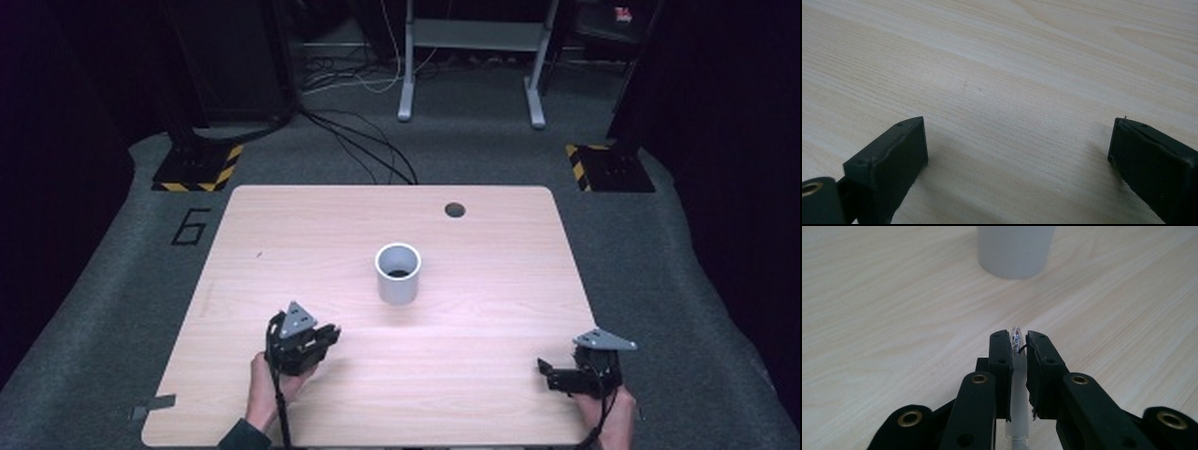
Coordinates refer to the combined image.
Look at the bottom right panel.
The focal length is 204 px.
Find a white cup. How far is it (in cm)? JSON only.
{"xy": [1014, 249], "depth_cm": 19.8}
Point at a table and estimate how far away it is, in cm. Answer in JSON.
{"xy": [886, 310], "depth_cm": 19.1}
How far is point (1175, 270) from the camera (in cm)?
25.4
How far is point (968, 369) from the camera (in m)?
0.161
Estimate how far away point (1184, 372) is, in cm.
17.0
